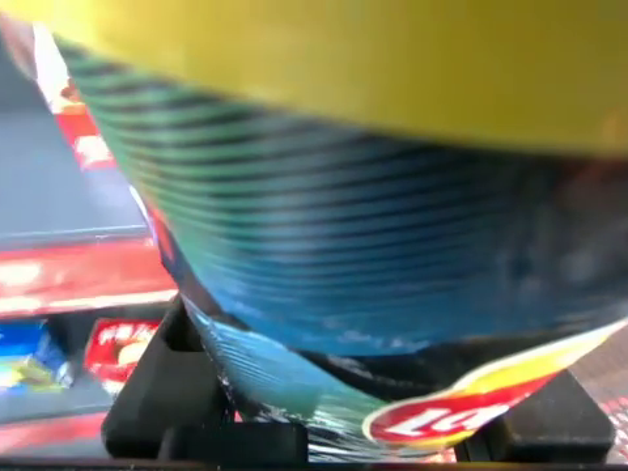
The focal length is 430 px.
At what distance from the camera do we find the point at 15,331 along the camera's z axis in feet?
1.598

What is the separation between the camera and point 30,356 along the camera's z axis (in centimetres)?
48.1

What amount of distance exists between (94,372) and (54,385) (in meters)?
0.089

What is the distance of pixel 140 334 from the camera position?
1.724 ft

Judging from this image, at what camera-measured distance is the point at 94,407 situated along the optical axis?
573 millimetres

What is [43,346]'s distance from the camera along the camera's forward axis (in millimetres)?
505

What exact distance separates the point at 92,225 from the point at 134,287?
0.046 metres

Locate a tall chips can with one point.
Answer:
[383,262]

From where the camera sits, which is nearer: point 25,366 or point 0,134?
point 0,134

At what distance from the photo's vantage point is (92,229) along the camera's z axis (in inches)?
10.18

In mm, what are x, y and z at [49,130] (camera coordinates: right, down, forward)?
(-191, -76, 304)

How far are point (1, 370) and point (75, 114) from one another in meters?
0.401

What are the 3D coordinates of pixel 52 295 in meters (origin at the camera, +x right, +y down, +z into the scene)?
(-0.163, 0.037, 0.264)

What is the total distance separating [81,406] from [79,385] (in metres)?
0.028

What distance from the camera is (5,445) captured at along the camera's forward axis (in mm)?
550

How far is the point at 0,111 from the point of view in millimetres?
310
